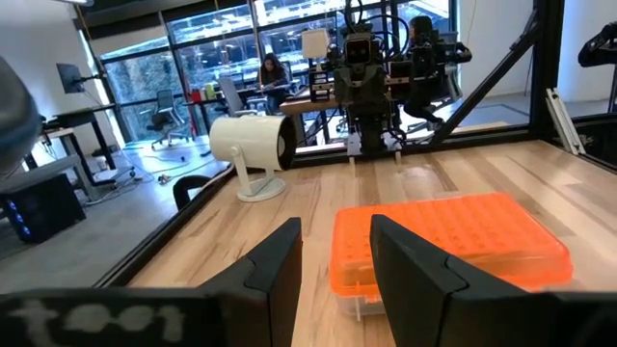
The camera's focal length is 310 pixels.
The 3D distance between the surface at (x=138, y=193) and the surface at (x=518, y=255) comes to 3.8 m.
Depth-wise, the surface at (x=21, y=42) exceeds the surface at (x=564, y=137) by 2.7 m.
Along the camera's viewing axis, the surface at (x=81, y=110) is 3.6 m out.
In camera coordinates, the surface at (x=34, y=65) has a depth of 3.3 m.
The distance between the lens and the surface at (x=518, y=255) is 0.3 m.
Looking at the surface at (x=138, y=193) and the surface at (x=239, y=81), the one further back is the surface at (x=239, y=81).
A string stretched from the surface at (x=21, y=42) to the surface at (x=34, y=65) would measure 0.2 m.
